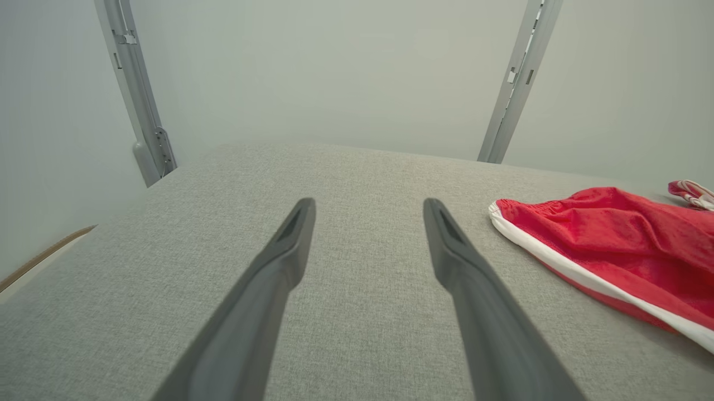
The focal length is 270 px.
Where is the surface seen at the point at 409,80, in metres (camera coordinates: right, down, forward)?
(0.135, -0.288, 0.702)

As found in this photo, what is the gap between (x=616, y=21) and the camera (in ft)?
1.921

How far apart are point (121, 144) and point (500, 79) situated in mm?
961

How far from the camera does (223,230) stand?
11.08 inches

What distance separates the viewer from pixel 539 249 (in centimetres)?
26.5

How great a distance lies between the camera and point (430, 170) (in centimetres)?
42.7

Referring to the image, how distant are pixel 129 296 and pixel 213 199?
0.138 meters

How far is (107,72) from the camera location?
23.36 inches

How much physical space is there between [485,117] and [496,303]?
2.536 feet

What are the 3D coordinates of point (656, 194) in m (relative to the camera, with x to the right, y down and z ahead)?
(0.506, 0.005, 0.434)

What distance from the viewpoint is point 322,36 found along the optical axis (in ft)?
2.186

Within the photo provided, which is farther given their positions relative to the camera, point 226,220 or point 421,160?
point 421,160

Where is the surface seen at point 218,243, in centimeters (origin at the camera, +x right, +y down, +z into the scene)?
(-13.5, 5.1, 26.6)

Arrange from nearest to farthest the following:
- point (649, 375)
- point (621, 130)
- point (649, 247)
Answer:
point (649, 375)
point (649, 247)
point (621, 130)

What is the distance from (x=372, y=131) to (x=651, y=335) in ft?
2.215

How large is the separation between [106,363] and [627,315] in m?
0.408

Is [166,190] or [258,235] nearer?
[258,235]

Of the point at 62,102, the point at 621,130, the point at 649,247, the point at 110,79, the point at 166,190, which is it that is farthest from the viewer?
the point at 621,130

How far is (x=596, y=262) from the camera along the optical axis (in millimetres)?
245

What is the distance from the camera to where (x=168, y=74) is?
74.4cm

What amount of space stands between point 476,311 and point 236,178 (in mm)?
367

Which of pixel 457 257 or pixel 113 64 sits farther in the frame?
pixel 113 64

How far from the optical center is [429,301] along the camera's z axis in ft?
0.742
